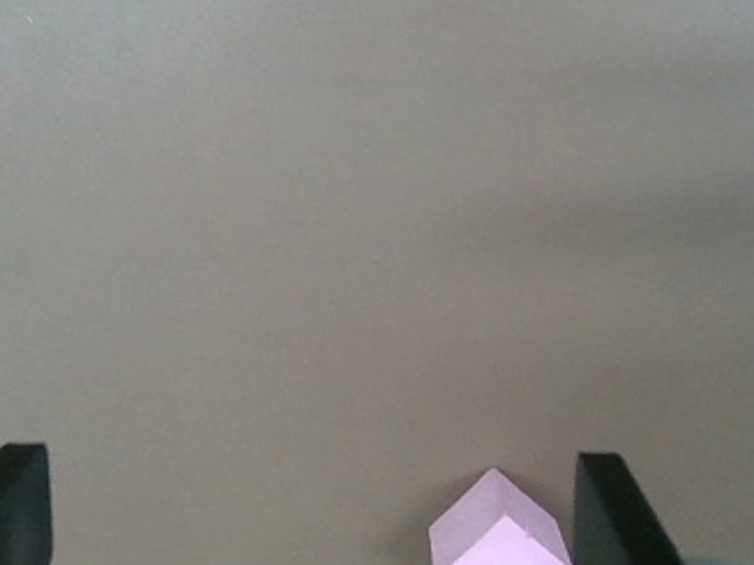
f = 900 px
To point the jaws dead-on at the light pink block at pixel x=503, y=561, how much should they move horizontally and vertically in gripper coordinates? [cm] The alignment correction needed for the light pink block at pixel x=503, y=561 in the gripper's own frame is 9.2 cm right and 21.6 cm down.
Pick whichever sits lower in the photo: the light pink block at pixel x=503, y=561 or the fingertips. The light pink block at pixel x=503, y=561 is lower in the photo.
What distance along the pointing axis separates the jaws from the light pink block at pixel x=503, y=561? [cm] Still 36.4 cm.
